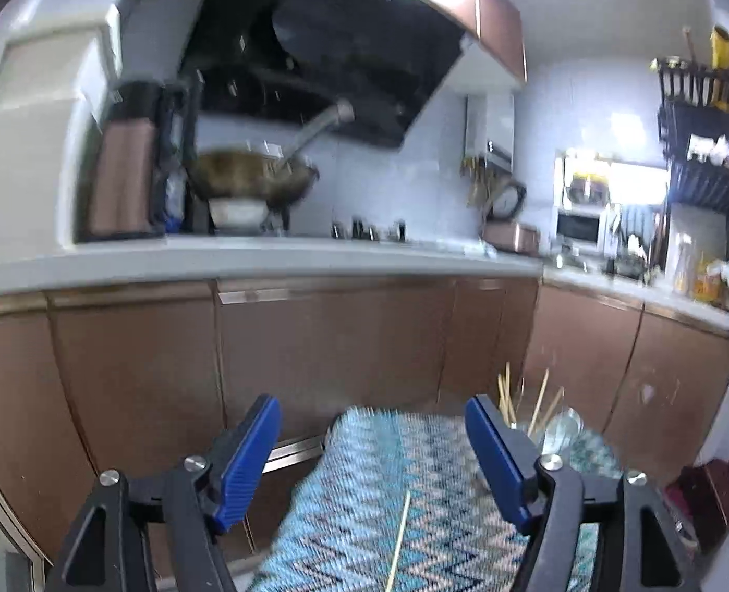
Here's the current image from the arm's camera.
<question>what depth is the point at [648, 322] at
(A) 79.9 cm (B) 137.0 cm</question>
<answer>A</answer>
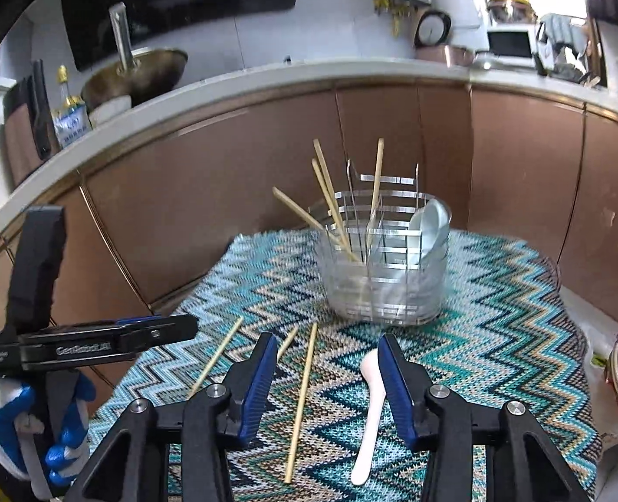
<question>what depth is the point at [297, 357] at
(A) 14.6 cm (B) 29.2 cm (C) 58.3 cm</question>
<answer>B</answer>
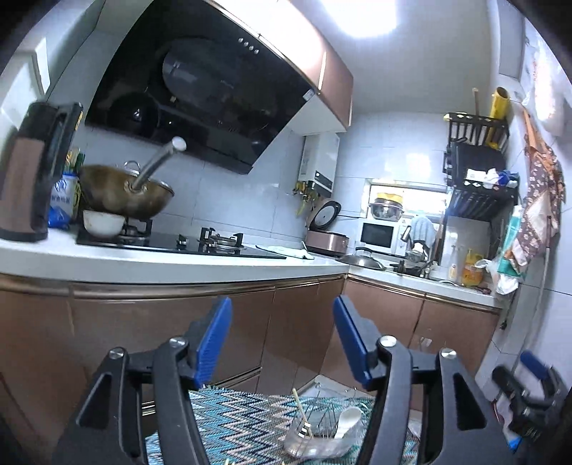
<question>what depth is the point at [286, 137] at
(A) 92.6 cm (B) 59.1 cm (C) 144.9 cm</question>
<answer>C</answer>
